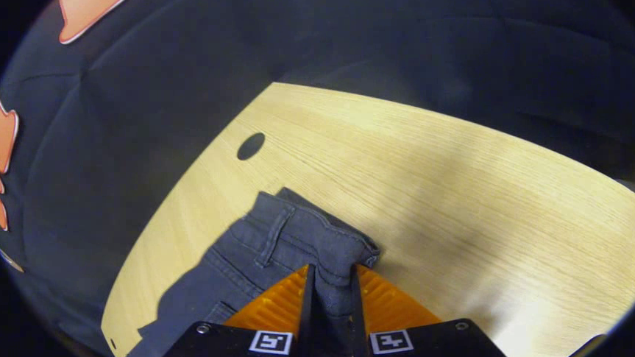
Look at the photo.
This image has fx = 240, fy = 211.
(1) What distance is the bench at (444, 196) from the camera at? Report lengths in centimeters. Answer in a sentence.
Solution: Along the camera's viewing axis, the bench at (444, 196) is 16.3 cm out.
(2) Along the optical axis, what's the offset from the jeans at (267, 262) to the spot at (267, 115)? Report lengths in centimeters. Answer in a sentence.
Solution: The additional distance from the camera to the spot at (267, 115), beyond the jeans at (267, 262), is 18.8 cm.
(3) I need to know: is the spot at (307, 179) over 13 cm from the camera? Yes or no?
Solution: Yes
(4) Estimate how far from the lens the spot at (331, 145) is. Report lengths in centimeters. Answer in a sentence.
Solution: From where the picture was taken, the spot at (331, 145) is about 25.6 cm away.
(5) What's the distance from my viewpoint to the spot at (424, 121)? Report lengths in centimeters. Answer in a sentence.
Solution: The camera depth at the spot at (424, 121) is 21.5 cm.
